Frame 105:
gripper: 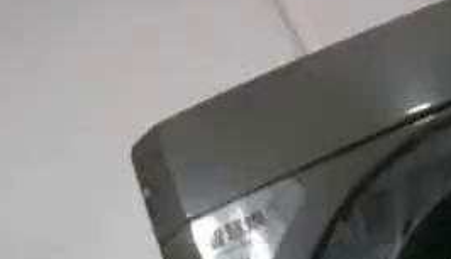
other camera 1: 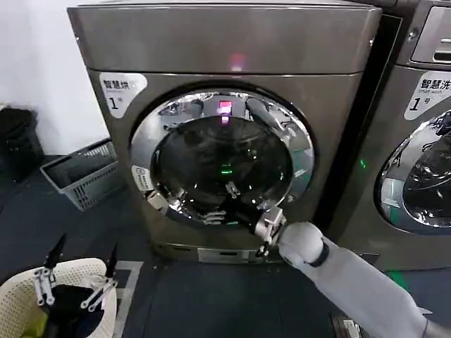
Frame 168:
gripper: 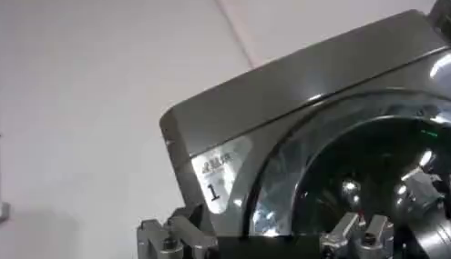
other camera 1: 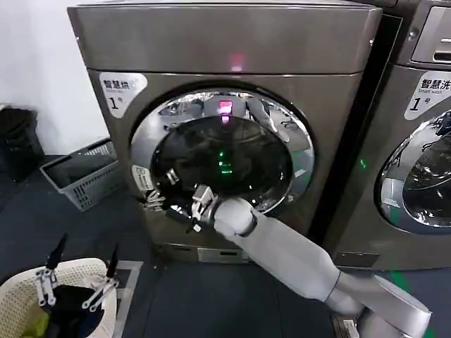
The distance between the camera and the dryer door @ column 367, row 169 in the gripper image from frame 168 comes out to 55 centimeters.
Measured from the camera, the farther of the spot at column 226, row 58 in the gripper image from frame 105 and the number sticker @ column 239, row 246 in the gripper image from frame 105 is the spot at column 226, row 58 in the gripper image from frame 105.
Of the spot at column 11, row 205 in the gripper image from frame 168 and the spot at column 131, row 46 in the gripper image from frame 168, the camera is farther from the spot at column 131, row 46 in the gripper image from frame 168.
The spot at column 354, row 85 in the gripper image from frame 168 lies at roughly 61 centimeters from the camera.
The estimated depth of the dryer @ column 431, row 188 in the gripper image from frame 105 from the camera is 52 centimeters.
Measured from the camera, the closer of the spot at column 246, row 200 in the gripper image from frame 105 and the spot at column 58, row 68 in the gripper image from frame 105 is the spot at column 246, row 200 in the gripper image from frame 105.
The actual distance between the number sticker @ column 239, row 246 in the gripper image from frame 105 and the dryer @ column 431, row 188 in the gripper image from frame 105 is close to 20 centimeters.
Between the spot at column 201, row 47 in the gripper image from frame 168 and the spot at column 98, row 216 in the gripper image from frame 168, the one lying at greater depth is the spot at column 201, row 47 in the gripper image from frame 168.
